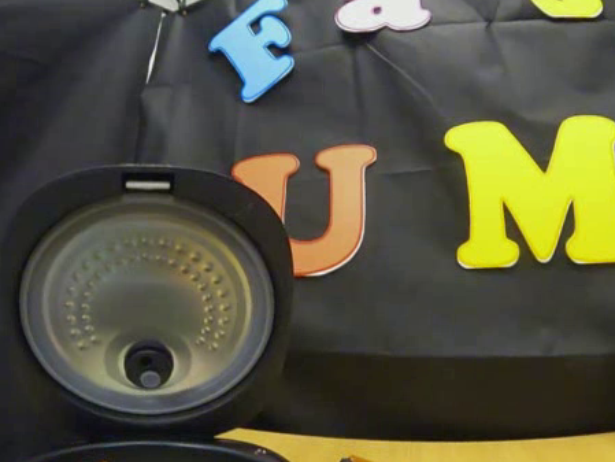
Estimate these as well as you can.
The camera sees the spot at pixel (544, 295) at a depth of 65 centimetres.
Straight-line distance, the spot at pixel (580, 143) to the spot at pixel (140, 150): 98 centimetres.
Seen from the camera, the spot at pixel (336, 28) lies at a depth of 94 centimetres.
